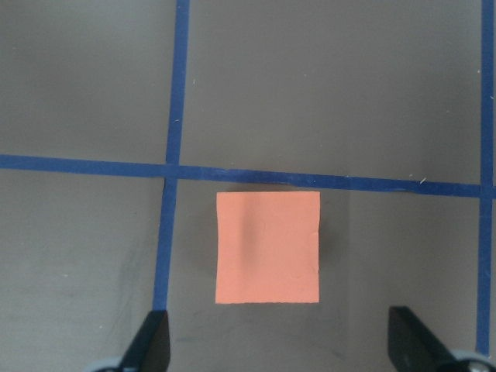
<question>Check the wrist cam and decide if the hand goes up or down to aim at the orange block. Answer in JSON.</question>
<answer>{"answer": "up"}</answer>
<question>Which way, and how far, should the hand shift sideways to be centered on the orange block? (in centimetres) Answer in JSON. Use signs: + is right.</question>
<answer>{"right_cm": -0.2}</answer>
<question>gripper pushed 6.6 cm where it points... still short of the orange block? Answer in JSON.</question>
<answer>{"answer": false}</answer>
